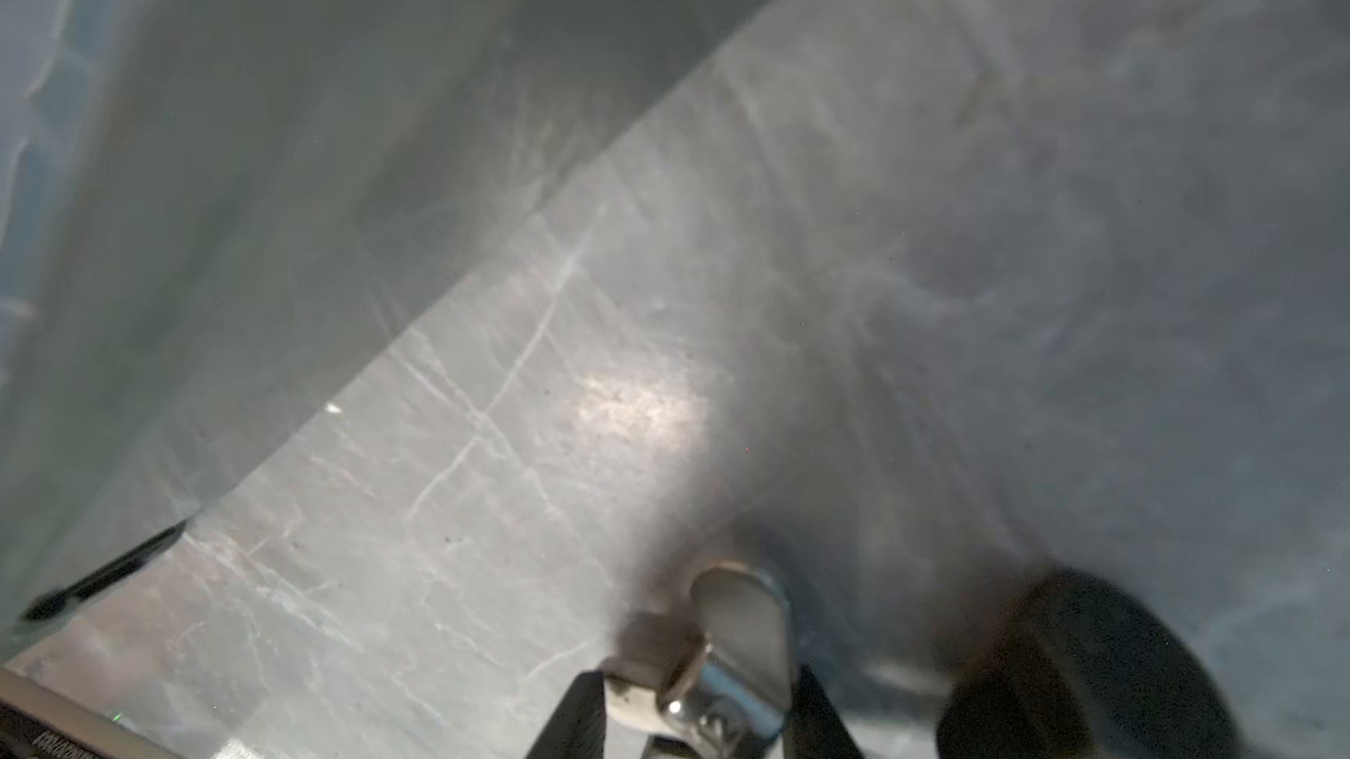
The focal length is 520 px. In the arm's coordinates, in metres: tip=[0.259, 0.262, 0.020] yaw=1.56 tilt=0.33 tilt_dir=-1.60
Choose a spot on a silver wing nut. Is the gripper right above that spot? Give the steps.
Silver wing nut: at (731, 667)
Where the gripper would land: (687, 699)
Gap right in the picture ≈ 0.008 m
Gap up in the picture ≈ 0.014 m
Picture right, in the arm's axes = (cos(yaw), sin(yaw)) = (cos(1.56), sin(1.56)) = (0.011, 1.000)
Picture up, in the arm's axes = (-sin(yaw), cos(yaw)) = (-1.000, 0.011)
Move = gap right · picture right + gap up · picture up = 0.008 · (0.011, 1.000) + 0.014 · (-1.000, 0.011) = (-0.014, 0.008) m
Target = tip + move = (0.259, 0.262) + (-0.014, 0.008) = (0.245, 0.270) m
Distance to move = √((-0.014)² + 0.008²) = 0.016 m
Lined up (within 0.02 m)? 0.016 < 0.02, so yes
